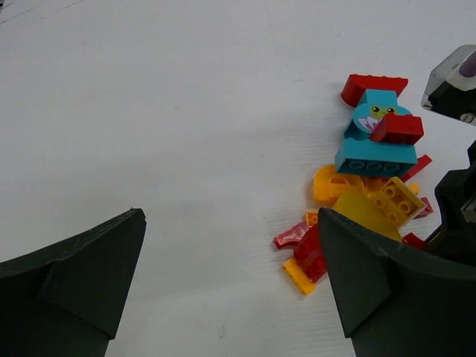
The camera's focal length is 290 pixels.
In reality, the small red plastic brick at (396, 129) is 24 mm wide.
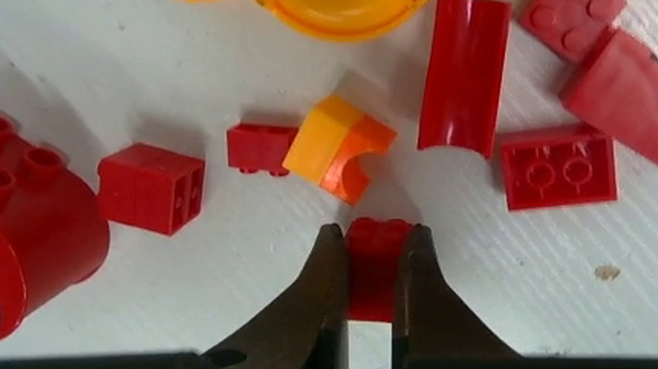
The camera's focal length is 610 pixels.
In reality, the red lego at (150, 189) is 25 mm wide.
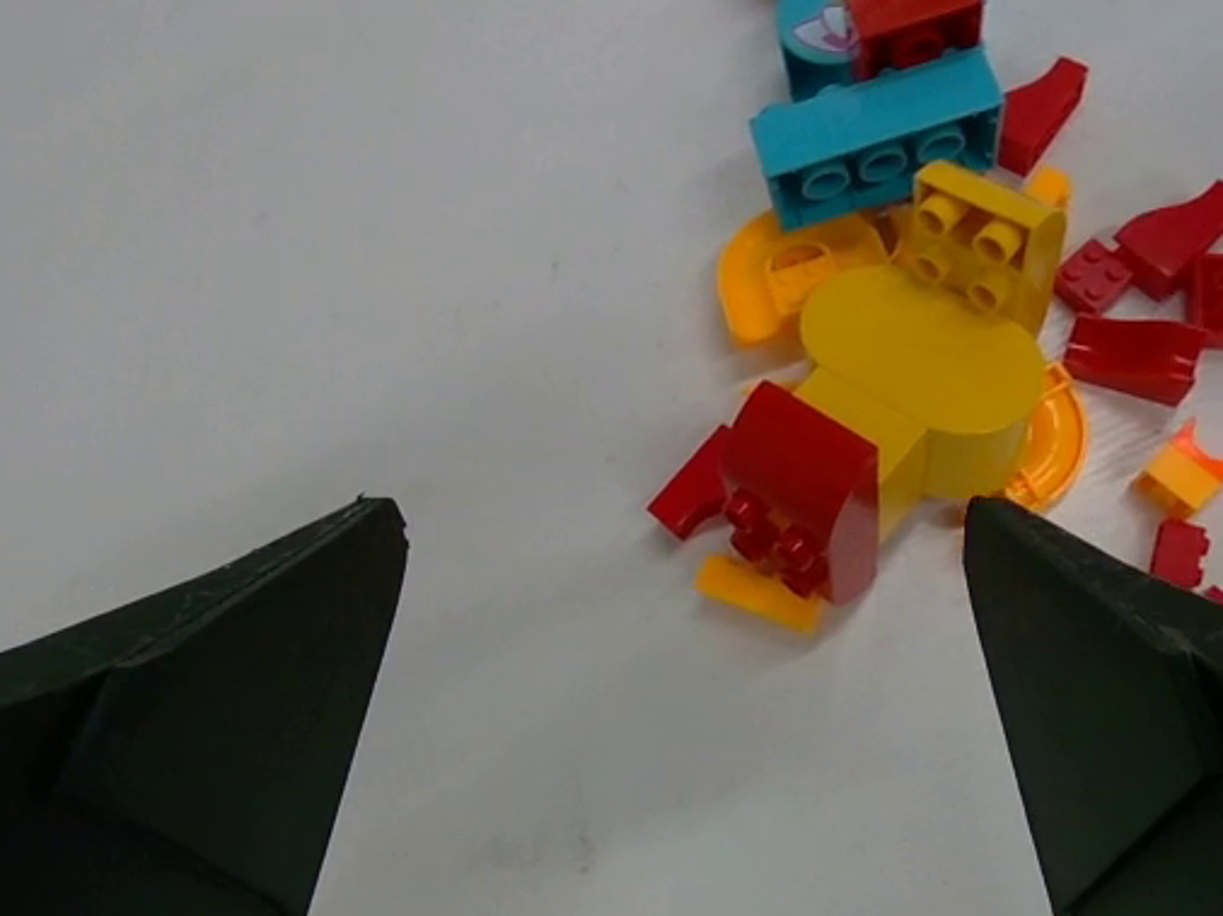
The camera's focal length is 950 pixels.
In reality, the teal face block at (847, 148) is 34 mm wide.
